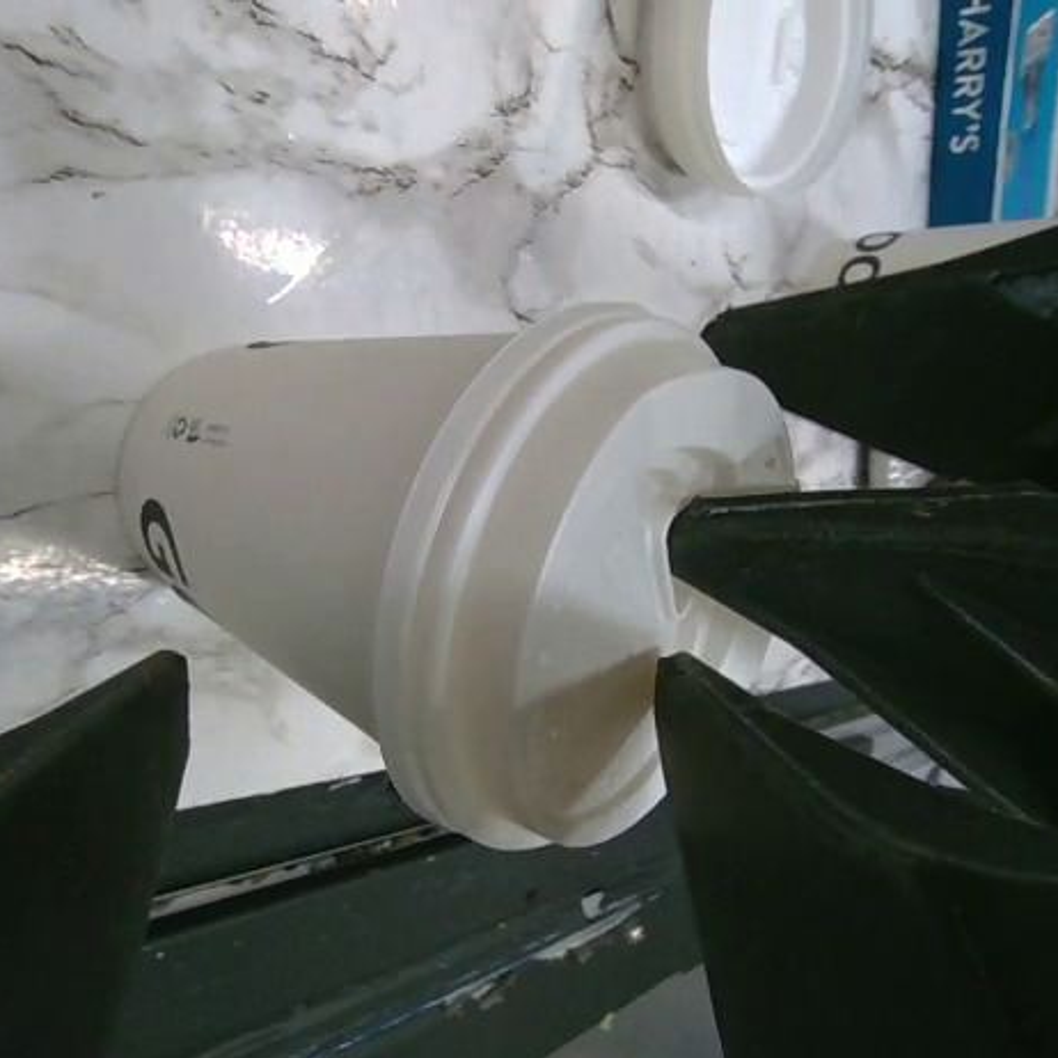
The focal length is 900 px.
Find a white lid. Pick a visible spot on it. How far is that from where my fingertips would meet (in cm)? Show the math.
Where the fingertips would meet: at (420, 674), depth ≈ 14.9 cm
White lid: at (532, 612), depth ≈ 11.3 cm
Ahead = object depth − fingertip depth = 11.3 − 14.9 = -3.6 cm
Right of the fingertips ≈ 1.6 cm
Down from the fingertips ≈ -1.2 cm
Total distance = √(ahead² + right² + down²) = √((-3.6)² + 1.6² + (-1.2)²) = 4.1 cm
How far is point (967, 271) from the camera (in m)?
0.150
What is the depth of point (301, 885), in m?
0.278
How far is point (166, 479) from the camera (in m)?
0.176
